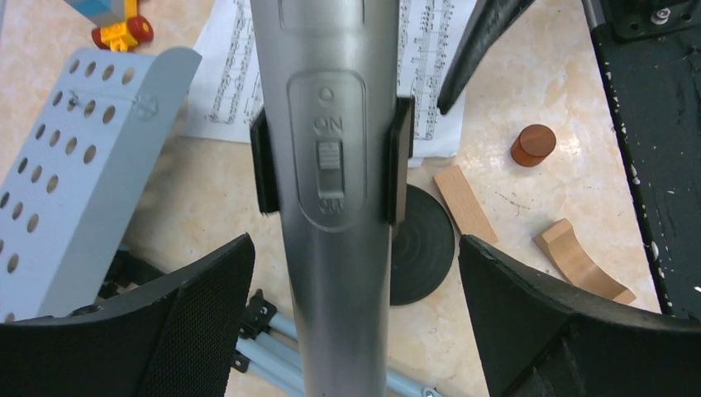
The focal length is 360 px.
How far is the point at <585, 329> from me, looking through this camera? Report lengths in m.
Answer:
0.068 m
What's the range from the camera to the point at <329, 365>? Report lengths in m.
Answer:
0.117 m
i need the depth for the point at <529, 370>
Report lengths in m.
Answer:
0.090 m
Tell me the distance from the camera to the point at <198, 252>. Report lengths in m.
Answer:
0.359 m
How far from the camera would you say the point at <612, 82> is? Report lengths in m.
Answer:
0.318 m
Tell me which of the point at <41, 40> and the point at <366, 308> sits nearer to the lens.
Answer:
the point at <366, 308>
